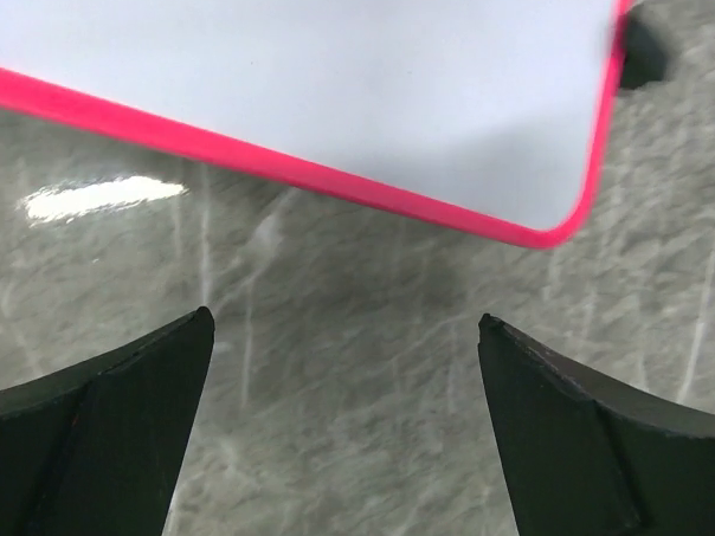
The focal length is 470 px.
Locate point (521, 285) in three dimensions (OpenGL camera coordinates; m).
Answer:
(0.086, -0.009, -0.243)

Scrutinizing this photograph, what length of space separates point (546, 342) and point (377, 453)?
10.8cm

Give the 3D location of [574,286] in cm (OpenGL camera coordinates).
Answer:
(11.8, -1.0, -25.0)

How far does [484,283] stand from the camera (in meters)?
0.238

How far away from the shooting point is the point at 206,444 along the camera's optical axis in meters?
0.217

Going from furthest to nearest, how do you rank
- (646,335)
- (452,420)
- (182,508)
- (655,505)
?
(646,335) → (452,420) → (182,508) → (655,505)

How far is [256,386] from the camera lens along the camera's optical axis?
21.9 centimetres

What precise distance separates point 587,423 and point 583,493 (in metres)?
0.014

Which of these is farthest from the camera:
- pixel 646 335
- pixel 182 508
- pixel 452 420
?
pixel 646 335

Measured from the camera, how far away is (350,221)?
0.220 meters

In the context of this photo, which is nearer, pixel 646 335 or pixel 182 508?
pixel 182 508

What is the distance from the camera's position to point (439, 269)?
0.232m

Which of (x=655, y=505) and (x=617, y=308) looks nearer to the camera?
(x=655, y=505)

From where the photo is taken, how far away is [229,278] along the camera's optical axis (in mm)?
211

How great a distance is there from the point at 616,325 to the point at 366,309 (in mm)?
146

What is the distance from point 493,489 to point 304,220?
0.587 feet

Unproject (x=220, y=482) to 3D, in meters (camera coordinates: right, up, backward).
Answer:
(-0.065, -0.102, -0.221)

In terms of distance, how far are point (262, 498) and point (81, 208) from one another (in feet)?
0.518

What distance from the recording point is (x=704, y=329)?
0.893 feet

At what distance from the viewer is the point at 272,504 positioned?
0.746 feet

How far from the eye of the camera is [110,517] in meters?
0.093

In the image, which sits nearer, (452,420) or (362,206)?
(362,206)

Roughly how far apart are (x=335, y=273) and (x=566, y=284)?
0.127 meters
